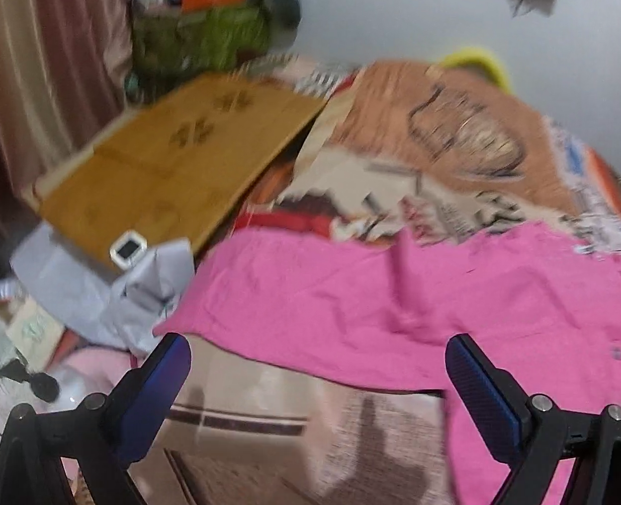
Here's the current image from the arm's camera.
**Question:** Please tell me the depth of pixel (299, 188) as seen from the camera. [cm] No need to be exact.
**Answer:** 34 centimetres

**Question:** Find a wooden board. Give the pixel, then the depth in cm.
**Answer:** (175, 161), 42 centimetres

